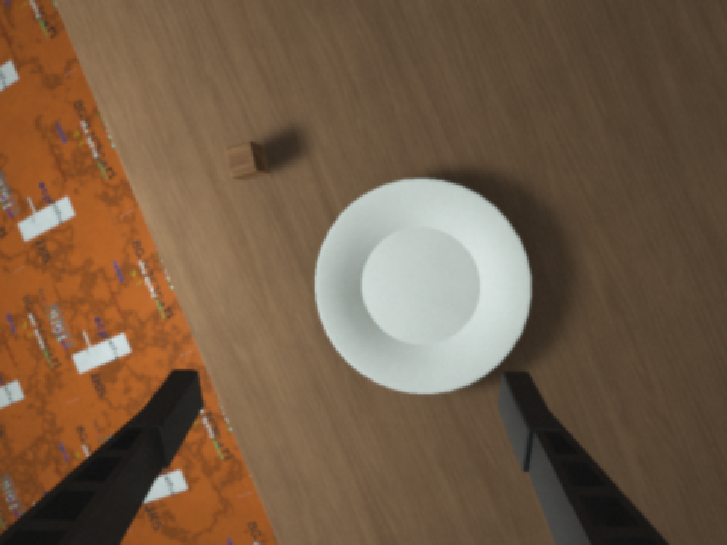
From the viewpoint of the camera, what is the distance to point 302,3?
1.374 ft

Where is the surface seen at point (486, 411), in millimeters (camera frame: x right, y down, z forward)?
(110, 124, 411)

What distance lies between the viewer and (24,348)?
1.300 metres

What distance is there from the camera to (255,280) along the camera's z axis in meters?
0.453

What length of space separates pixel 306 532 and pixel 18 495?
1347 millimetres

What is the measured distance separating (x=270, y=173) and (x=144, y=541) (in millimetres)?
1267

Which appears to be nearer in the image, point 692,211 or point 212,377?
point 692,211

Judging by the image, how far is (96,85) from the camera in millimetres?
476

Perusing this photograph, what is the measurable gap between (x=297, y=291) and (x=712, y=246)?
1.151 ft

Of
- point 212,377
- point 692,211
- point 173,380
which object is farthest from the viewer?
point 212,377

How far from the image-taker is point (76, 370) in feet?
4.152

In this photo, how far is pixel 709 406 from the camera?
0.368 meters

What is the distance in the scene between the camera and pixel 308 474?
458 mm

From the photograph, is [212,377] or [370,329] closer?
[370,329]

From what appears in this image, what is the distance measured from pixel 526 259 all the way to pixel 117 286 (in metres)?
1.140

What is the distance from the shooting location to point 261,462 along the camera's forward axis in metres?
0.469

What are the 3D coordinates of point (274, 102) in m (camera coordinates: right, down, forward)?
(-0.083, -0.159, 0.433)
